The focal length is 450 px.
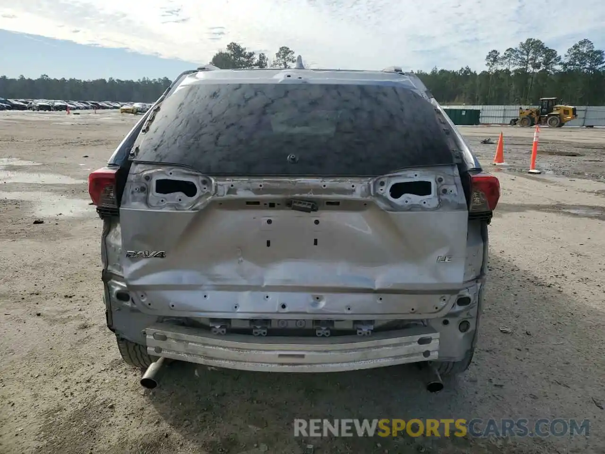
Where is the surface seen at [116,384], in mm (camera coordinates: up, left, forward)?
(-1037, 1228, 2938)

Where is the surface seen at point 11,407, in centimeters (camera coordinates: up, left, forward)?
(-109, 176, 269)

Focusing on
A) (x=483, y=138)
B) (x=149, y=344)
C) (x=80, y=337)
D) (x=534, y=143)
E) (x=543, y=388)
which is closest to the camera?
(x=149, y=344)

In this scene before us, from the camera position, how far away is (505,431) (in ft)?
8.43

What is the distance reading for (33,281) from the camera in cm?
454

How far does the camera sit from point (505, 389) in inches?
116

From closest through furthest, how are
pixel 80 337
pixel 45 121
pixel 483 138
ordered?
pixel 80 337 < pixel 483 138 < pixel 45 121

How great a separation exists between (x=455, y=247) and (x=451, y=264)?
0.29 feet

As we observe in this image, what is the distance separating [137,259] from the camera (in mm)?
2312

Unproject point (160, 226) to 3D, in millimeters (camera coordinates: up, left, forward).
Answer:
(4, 717, 2254)

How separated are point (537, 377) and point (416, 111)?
2.03m

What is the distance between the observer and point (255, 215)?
2.27 meters

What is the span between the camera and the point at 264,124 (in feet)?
8.11

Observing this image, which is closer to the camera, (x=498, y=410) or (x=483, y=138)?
(x=498, y=410)

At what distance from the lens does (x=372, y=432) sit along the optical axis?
2533 mm

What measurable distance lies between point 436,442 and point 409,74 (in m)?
2.39

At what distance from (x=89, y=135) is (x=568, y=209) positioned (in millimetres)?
22476

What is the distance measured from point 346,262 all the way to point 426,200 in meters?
0.51

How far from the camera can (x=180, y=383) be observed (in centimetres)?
292

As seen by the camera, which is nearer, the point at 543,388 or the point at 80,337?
the point at 543,388

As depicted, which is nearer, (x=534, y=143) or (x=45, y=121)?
(x=534, y=143)

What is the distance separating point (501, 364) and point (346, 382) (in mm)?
1180

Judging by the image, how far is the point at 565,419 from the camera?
267cm
